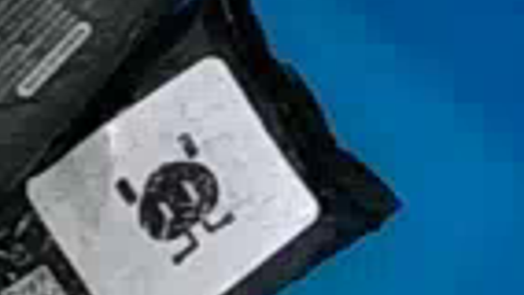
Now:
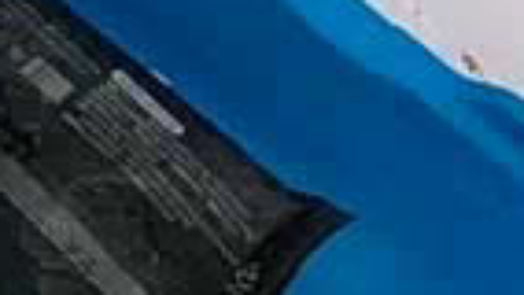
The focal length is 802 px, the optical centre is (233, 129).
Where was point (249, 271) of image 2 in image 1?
moved
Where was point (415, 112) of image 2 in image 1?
out of view
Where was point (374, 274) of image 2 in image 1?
[498, 189]
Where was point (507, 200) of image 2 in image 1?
out of view
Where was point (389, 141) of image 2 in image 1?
out of view
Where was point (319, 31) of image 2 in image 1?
out of view
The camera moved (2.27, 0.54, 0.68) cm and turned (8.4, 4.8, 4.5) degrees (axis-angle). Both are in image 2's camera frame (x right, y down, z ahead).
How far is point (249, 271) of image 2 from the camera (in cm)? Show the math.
Same point in image 1: it moved, so can't triangulate
Depth ~ 20.2 cm
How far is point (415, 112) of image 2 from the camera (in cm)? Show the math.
Same point in image 1: out of view, so can't triangulate
Depth ~ 21.0 cm
